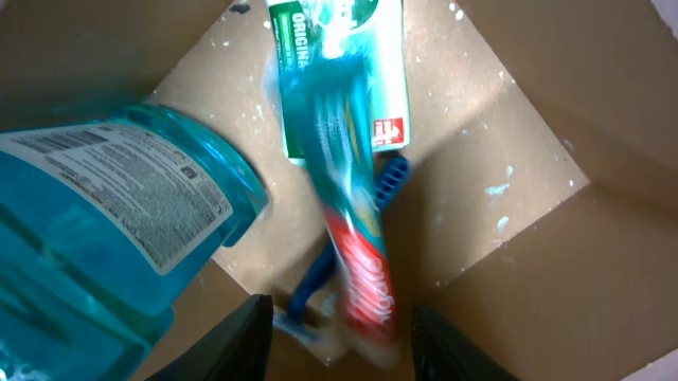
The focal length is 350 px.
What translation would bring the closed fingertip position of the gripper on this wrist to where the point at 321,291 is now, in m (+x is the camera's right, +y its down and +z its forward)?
(-0.010, 0.024, 0.102)

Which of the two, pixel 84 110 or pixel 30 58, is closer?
pixel 30 58

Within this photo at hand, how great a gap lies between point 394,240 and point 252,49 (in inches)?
4.73

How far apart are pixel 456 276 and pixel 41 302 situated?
0.17 m

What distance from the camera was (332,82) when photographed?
133mm

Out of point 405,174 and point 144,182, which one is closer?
point 144,182

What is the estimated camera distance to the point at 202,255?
0.11m

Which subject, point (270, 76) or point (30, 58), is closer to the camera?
point (30, 58)

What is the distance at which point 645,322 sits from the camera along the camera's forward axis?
0.347 ft

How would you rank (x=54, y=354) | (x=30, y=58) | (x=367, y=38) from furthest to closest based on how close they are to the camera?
(x=367, y=38) > (x=30, y=58) > (x=54, y=354)

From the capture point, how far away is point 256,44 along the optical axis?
0.531ft

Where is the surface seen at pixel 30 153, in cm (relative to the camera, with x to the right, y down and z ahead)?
(-7.6, -0.9, 8.3)

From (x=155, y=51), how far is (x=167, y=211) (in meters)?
0.08

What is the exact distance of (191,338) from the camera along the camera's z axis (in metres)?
0.15

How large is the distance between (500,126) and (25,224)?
0.18 meters

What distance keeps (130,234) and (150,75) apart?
0.312 feet

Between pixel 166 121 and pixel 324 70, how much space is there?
7.6 cm

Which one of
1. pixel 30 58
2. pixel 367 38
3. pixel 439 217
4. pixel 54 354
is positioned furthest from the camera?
pixel 439 217

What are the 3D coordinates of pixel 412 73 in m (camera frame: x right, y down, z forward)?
(0.034, -0.056, 0.162)

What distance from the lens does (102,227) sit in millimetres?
82

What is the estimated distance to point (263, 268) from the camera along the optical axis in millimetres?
195

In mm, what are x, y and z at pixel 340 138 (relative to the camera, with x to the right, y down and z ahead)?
(0, -21, 133)

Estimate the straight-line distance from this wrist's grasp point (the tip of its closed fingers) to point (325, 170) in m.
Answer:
0.06

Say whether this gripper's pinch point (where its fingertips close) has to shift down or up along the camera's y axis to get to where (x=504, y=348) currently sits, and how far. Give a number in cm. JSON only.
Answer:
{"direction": "down", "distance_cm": 2.8}

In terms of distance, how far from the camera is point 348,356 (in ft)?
0.68

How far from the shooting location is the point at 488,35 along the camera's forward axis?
0.15 meters

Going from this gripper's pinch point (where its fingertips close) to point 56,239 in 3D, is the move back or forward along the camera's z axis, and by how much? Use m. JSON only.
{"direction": "back", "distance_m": 0.022}
